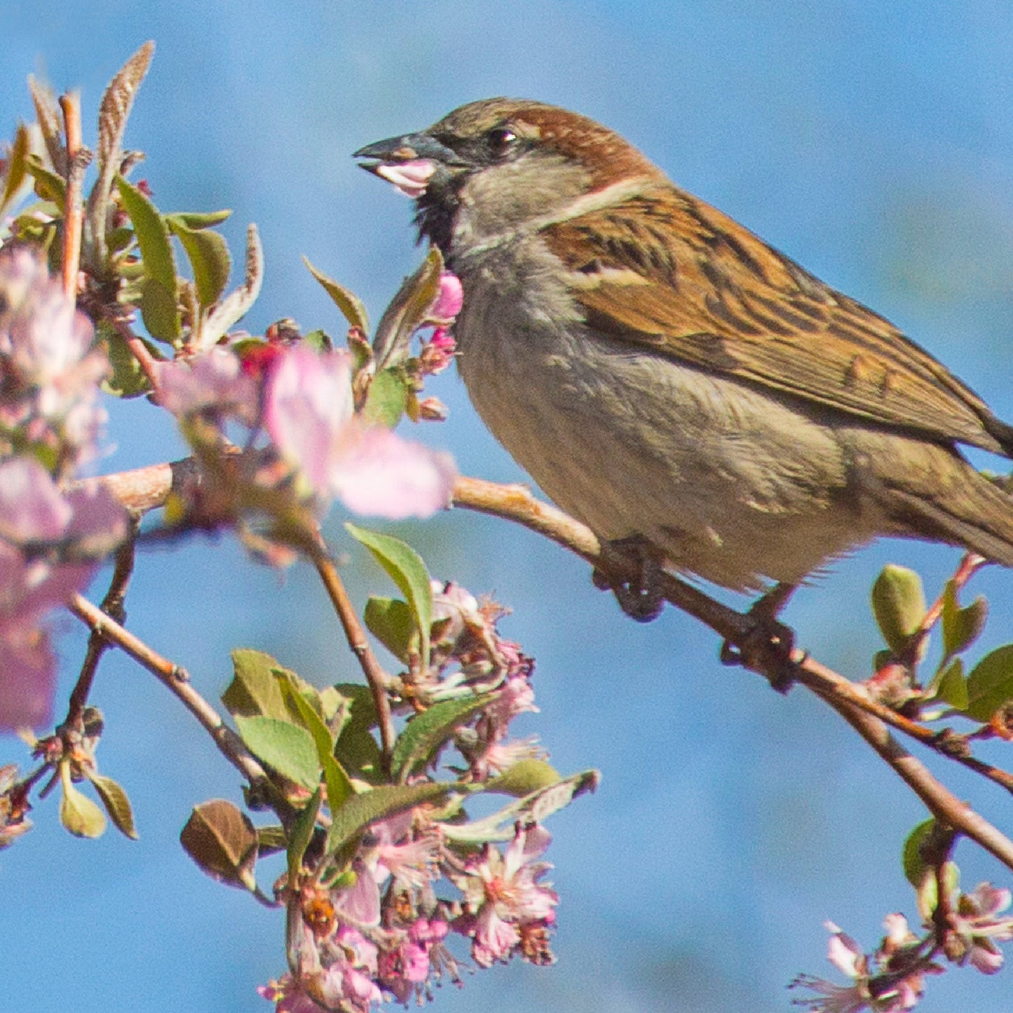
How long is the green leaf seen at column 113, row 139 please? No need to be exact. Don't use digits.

Thirty-two millimetres.

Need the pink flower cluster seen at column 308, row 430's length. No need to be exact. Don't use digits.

Thirty-two millimetres.

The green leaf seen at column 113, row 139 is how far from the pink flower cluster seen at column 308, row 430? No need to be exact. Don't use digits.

One hundred eleven millimetres.

